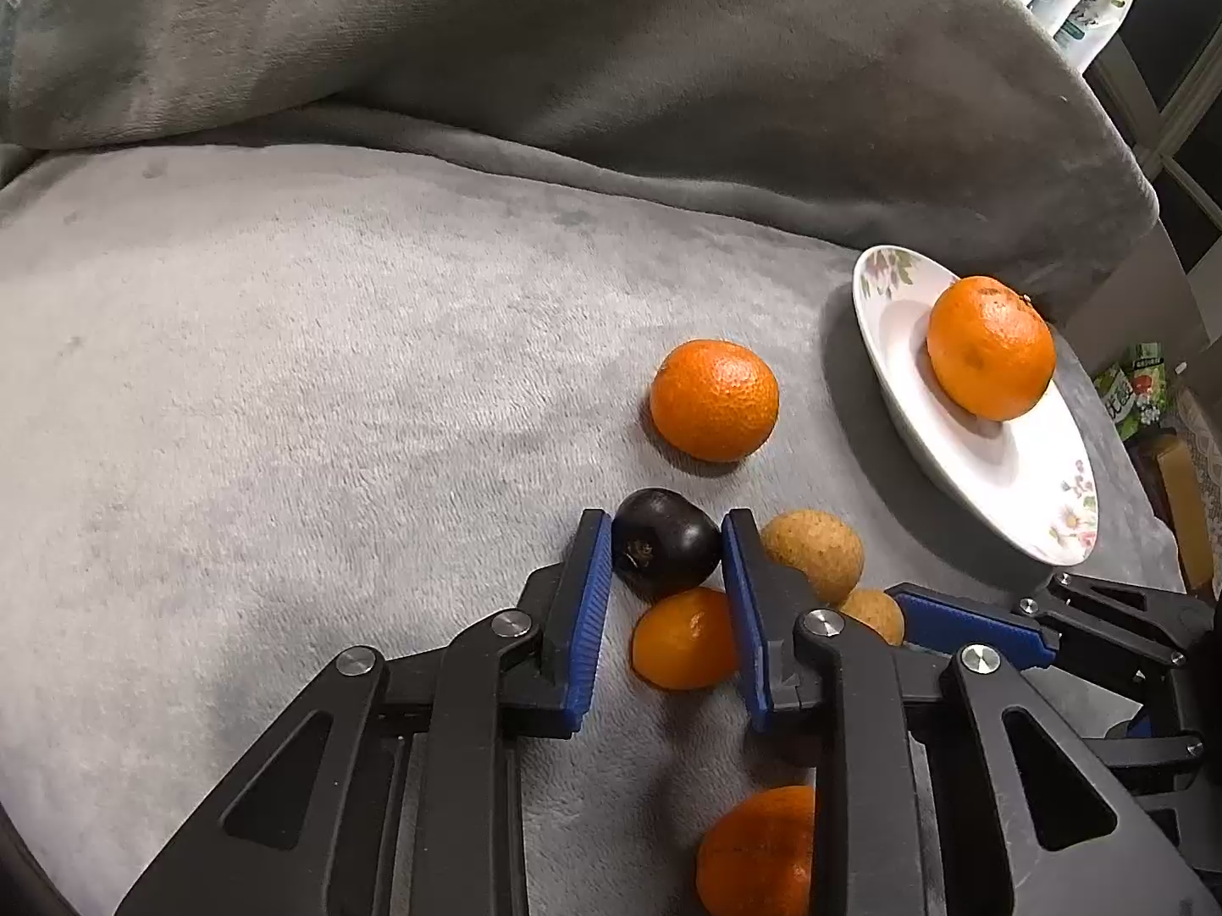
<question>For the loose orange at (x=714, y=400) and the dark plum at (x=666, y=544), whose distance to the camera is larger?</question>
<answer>The loose orange</answer>
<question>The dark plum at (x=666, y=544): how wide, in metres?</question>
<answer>0.027 m</answer>
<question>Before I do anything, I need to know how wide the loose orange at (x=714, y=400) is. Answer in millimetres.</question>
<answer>36 mm</answer>
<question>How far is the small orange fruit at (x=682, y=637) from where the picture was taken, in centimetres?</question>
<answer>10.4 cm</answer>
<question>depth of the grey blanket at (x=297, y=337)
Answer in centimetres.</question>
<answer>11.8 cm</answer>
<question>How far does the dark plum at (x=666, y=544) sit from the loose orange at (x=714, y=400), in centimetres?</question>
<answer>4.0 cm</answer>
